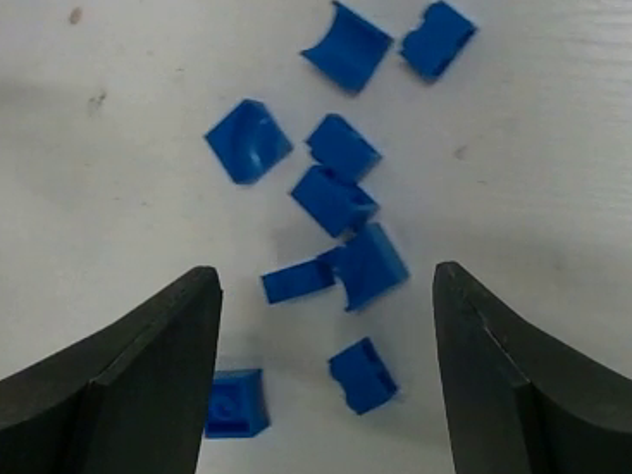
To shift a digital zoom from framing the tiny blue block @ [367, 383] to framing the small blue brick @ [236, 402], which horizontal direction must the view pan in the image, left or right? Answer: left
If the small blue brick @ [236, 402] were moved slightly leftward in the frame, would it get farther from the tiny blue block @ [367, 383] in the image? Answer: yes
